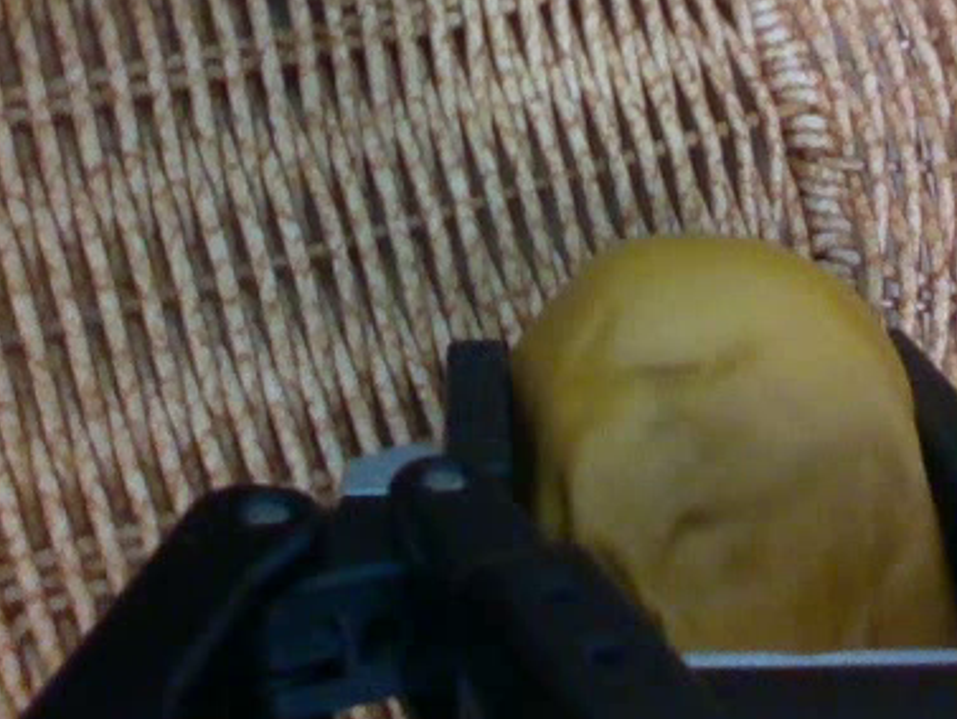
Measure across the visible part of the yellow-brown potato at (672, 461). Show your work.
True span ≈ 4.0 cm
Endpoints: (535, 483), (913, 423)
Span in the image = √((913 - 535)² + (483 - 423)²) = 383 px
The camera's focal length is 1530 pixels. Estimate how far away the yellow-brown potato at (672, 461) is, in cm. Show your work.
Depth = focal length × true span / span in the image = 1530 × 4.0 / 383 = 16.0 cm
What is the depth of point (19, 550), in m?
0.19
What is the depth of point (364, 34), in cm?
21.2
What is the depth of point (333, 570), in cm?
14.0
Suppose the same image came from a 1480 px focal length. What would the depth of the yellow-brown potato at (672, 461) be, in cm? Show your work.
Depth = focal length × true span / span in the image = 1480 × 4.0 / 383 = 15.5 cm
